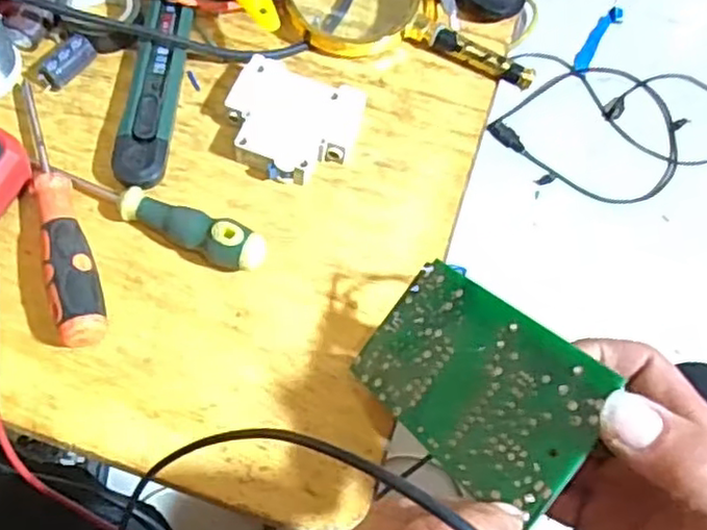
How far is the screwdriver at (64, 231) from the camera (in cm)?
37.9
